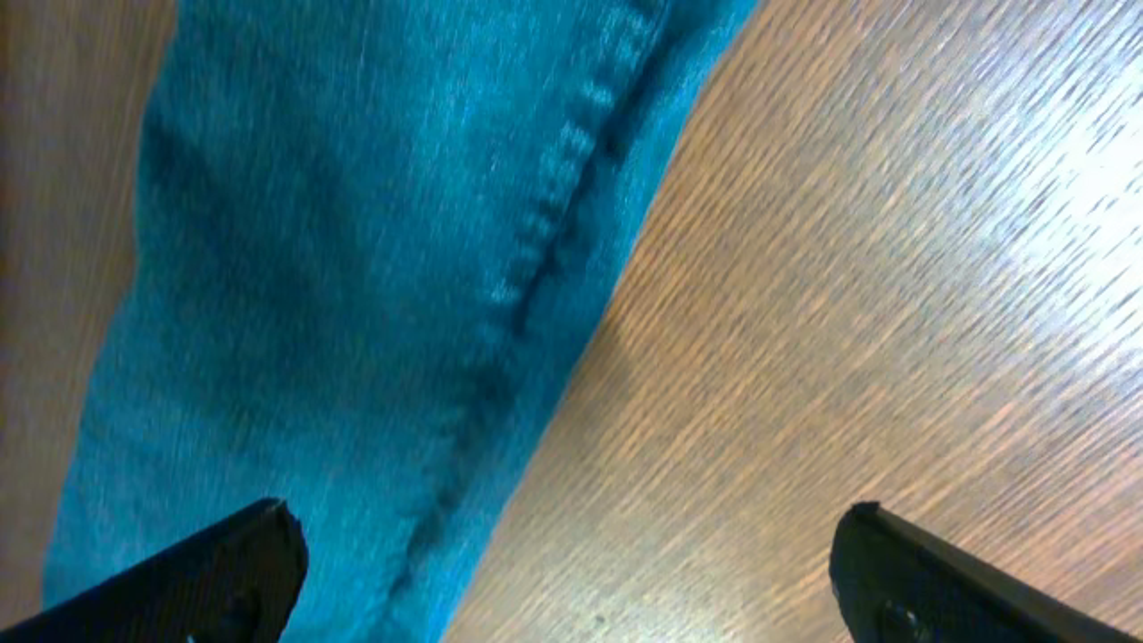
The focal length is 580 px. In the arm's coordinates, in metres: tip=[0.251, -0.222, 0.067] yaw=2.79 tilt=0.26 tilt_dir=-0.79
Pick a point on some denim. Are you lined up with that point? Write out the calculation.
Denim: at (406, 150)
Going straight down, the gripper lands at: (630, 360)
Error right in the picture ≈ -0.060 m
Error up in the picture ≈ 0.057 m
Picture right, in the arm's axes = (cos(yaw), sin(yaw)) = (cos(2.79), sin(2.79)) = (-0.939, 0.344)
Picture up, in the arm's axes = (-sin(yaw), cos(yaw)) = (-0.344, -0.939)
Move = error right × picture right + error up × picture up = -0.060 × (-0.939, 0.344) + 0.057 × (-0.344, -0.939) = (0.037, -0.074) m
Target = tip + move = (0.251, -0.222) + (0.037, -0.074) = (0.288, -0.296) m
Distance to move = √(0.037² + (-0.074)²) = 0.083 m
Lined up (within 0.02 m)? 0.083 ≥ 0.02, so no
